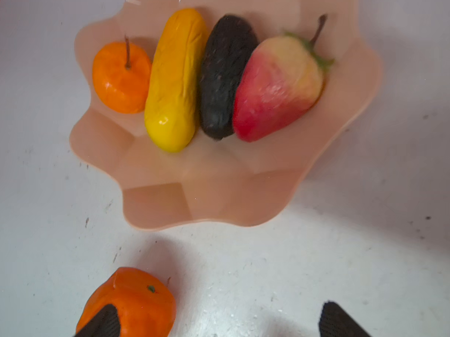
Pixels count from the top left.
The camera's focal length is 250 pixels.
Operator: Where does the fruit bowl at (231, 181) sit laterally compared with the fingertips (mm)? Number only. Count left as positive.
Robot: -13
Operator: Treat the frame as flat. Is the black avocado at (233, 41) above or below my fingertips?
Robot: Above.
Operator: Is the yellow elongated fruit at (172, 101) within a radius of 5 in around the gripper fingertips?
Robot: No.
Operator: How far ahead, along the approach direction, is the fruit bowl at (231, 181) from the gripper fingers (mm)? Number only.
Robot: 117
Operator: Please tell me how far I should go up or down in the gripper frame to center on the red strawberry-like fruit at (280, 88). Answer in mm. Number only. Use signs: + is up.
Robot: 61
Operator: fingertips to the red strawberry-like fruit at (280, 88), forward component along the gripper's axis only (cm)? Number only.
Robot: 11.4
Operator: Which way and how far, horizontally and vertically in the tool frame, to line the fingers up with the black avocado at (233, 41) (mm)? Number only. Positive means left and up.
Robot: (-16, 87)
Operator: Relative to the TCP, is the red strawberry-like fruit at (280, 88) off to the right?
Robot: Yes.
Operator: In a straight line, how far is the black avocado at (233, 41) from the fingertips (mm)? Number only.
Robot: 186
